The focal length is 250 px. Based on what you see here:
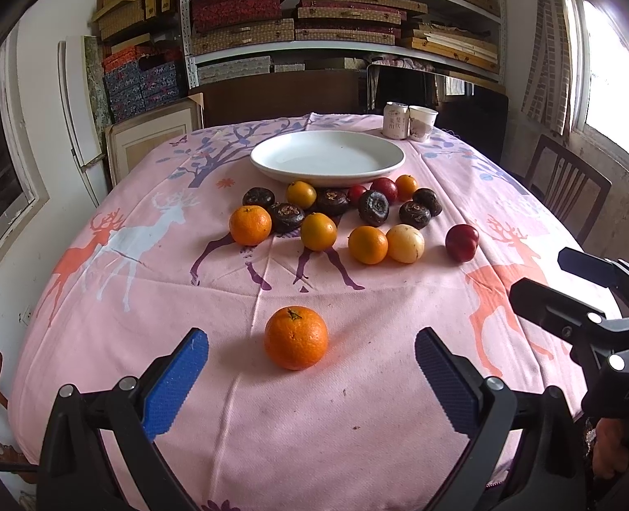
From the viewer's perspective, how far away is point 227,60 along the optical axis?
985mm

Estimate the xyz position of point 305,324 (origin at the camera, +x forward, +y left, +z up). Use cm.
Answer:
(16.1, 0.6, -4.5)

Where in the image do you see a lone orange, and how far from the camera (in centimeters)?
(295, 337), 15.5 centimeters

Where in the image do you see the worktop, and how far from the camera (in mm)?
[274,434], 130 mm

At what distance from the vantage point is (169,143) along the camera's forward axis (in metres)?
0.63

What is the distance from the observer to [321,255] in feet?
0.86

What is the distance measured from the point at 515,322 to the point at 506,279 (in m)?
0.06

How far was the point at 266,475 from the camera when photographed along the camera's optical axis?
0.354ft

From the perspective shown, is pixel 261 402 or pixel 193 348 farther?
pixel 261 402

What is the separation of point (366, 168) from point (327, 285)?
0.25m

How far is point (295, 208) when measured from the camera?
0.29m

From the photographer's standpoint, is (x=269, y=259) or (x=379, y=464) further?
(x=269, y=259)

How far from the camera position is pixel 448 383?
0.07 meters

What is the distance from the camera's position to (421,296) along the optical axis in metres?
0.21

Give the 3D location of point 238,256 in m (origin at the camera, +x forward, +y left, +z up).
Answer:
(0.265, 0.082, -0.001)

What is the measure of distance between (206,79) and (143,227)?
1.21m

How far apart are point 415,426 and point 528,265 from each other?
254 mm

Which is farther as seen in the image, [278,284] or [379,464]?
[278,284]

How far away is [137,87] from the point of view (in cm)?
96.4
